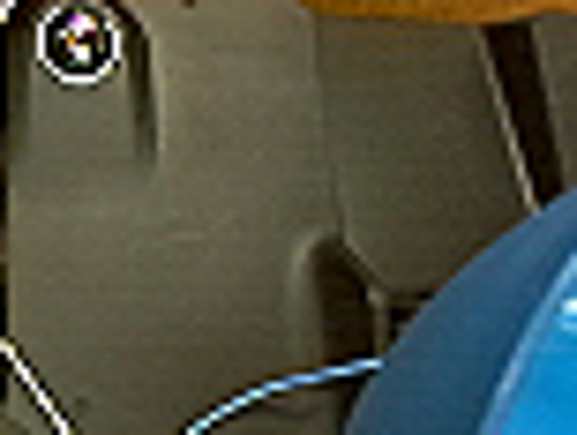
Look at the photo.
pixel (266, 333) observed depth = 43.7 cm.
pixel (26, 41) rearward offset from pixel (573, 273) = 34.2 cm.
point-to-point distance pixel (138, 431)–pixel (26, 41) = 26.7 cm.
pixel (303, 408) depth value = 42.7 cm.
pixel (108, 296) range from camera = 41.4 cm.
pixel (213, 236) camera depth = 44.9 cm.
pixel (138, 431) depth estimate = 39.2 cm.
